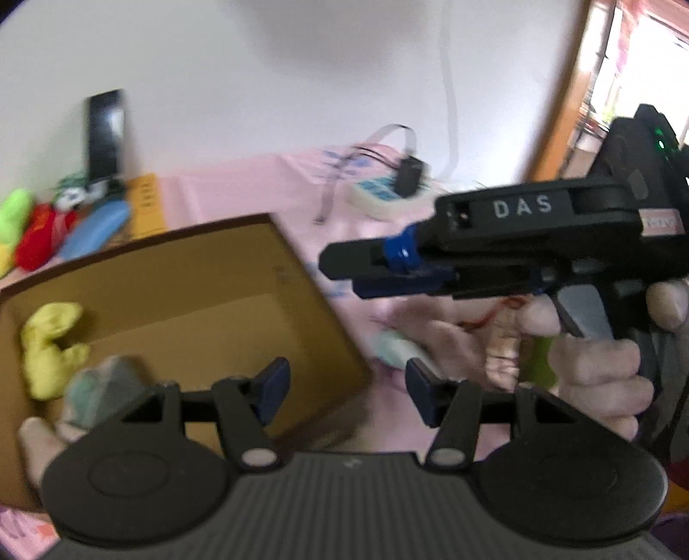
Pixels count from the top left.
- What depth does the camera see the brown cardboard box at [301, 275] at (mm)?
- about 263 millimeters
- Find the distance between the yellow book at [147, 203] and the camera. (Unit: mm)
- about 456 millimeters
- Estimate the distance from the camera to the surface at [178, 84]. (Unit: mm)
- about 438 millimeters
- I'd like the distance from the camera to the black phone at [105, 129]. (Unit: mm)
- about 375 millimeters
